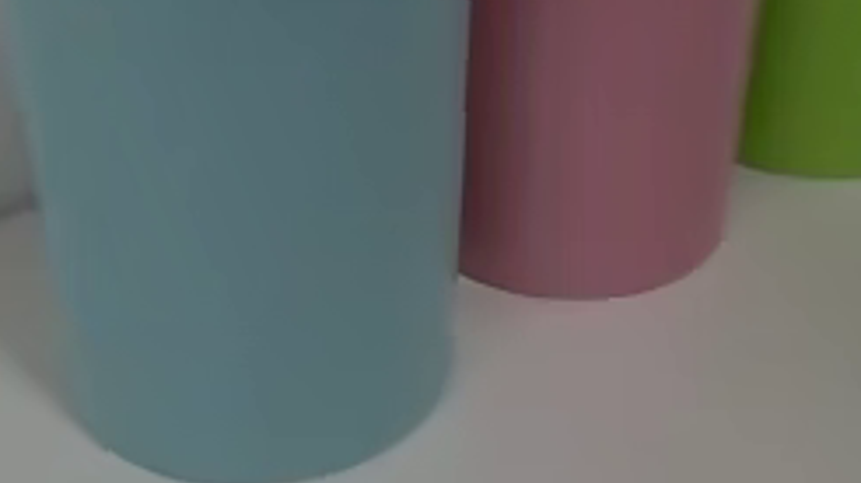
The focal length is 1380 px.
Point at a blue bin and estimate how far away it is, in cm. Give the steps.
Location: (239, 113)
Endpoints: (22, 115), (463, 115)
Span in the image = 463 - 22 = 441 px
Physical span ≈ 14.2 cm
Distance = focal length · physical span / span in the image = 1380 · 14.2 / 441 = 44.4 cm
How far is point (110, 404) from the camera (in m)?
0.482
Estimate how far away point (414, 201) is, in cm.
46.1
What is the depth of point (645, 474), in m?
0.495
